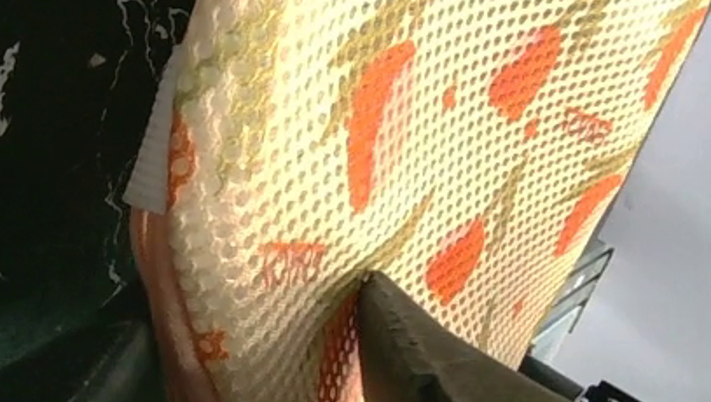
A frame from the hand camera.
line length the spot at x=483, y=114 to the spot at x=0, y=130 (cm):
9
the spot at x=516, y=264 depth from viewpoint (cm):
19
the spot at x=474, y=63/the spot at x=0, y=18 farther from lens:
spot at x=474, y=63
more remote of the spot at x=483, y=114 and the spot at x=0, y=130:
spot at x=483, y=114
